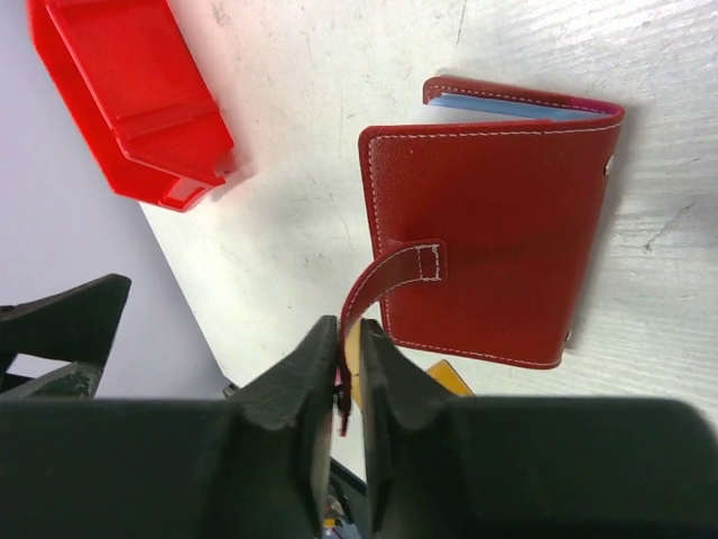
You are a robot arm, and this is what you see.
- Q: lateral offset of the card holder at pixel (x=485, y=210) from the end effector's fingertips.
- 4.6 centimeters right
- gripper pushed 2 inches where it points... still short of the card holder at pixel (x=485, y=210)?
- No
